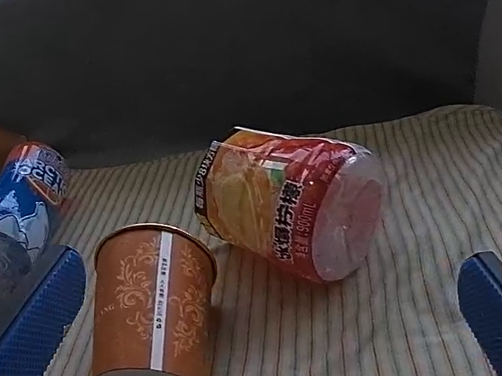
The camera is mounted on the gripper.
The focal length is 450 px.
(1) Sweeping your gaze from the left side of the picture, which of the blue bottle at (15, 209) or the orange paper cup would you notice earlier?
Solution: the blue bottle
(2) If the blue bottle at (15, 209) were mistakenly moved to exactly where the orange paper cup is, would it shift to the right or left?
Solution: right
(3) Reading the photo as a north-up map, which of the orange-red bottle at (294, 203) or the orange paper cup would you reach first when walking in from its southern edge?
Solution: the orange paper cup
